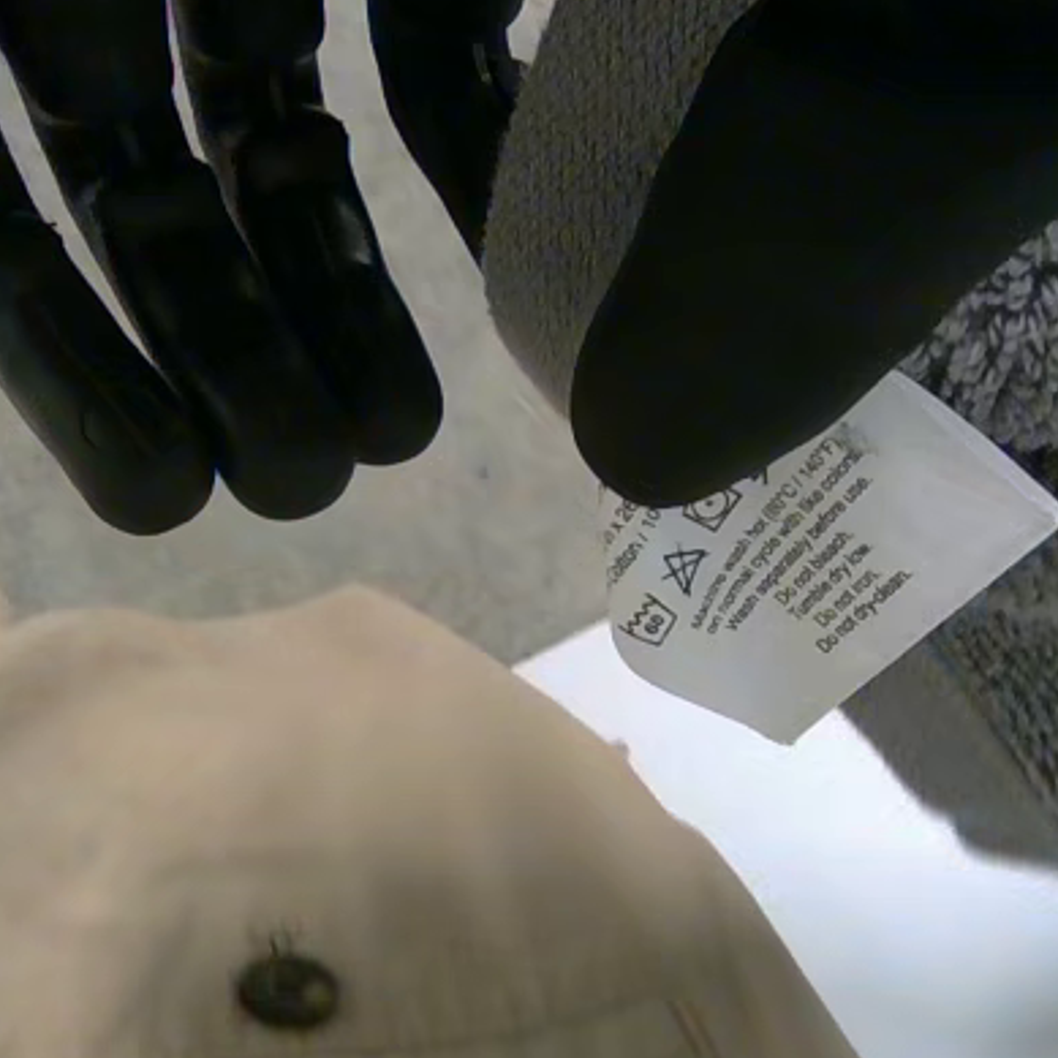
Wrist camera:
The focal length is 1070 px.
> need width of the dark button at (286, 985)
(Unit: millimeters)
About 15 mm, judging by the image.
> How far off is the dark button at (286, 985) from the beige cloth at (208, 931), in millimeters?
My estimate is 19 mm.
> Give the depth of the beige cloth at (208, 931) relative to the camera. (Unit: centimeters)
The beige cloth at (208, 931) sits about 17.9 cm away.
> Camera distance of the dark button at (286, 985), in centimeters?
Roughly 16.7 cm from the viewpoint.
